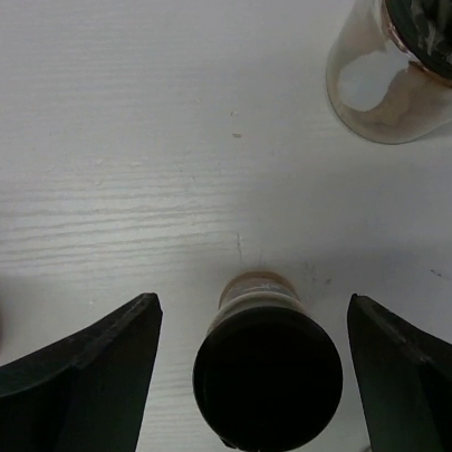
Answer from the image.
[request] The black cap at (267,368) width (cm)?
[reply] approx. 4 cm
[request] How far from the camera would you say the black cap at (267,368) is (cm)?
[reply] approx. 12 cm
